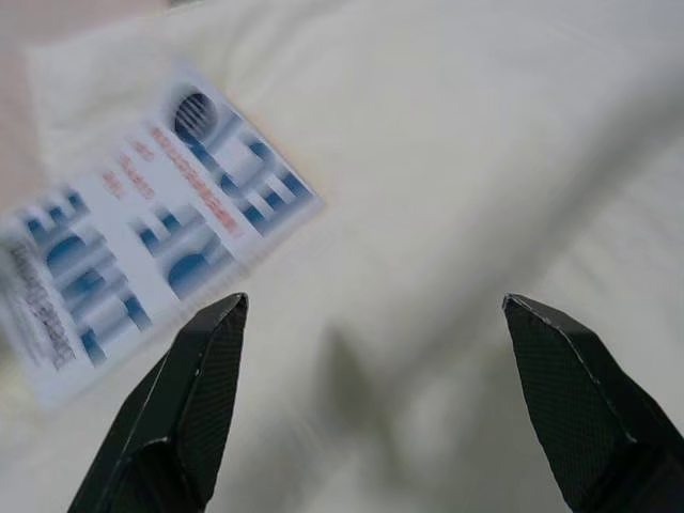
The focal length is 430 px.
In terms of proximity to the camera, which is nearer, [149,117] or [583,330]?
[583,330]

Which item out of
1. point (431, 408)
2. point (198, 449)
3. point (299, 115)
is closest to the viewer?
point (198, 449)

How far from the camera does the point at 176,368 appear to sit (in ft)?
0.246

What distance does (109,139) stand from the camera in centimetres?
26.4

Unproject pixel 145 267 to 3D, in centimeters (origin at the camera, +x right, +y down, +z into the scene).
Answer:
(-10.0, 0.9, 21.9)

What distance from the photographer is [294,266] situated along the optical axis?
0.205m

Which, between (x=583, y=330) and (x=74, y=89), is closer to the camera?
(x=583, y=330)

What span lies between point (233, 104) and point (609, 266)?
0.732 feet

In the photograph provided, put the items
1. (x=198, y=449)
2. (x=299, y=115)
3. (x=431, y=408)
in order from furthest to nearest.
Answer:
(x=299, y=115), (x=431, y=408), (x=198, y=449)

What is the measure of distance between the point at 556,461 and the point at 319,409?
10.9 centimetres

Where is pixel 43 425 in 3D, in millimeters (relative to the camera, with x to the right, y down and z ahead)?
(-136, 80, 195)

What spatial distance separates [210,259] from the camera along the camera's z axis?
0.714ft

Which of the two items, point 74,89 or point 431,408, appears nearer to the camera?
point 431,408

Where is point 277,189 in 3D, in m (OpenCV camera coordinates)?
(-0.035, -0.032, 0.229)

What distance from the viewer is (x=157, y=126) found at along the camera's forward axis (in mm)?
261

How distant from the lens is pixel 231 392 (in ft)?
0.302

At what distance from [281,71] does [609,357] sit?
0.797ft

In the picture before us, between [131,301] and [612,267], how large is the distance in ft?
0.777

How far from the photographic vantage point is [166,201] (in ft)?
0.772

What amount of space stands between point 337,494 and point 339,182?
14.1cm

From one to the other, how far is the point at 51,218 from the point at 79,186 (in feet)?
0.077

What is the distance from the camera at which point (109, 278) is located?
220 millimetres

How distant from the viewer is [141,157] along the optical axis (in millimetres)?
252
